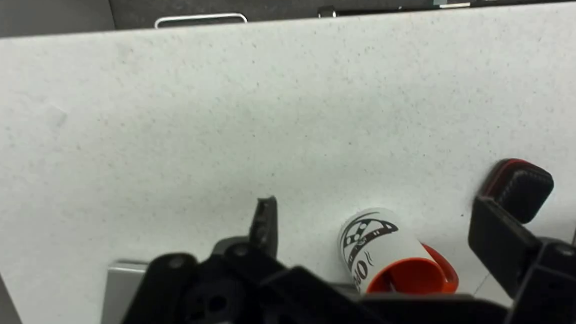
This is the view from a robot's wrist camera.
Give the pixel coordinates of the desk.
x=229, y=110
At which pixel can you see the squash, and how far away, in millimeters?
not found
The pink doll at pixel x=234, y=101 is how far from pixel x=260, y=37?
pink doll not found
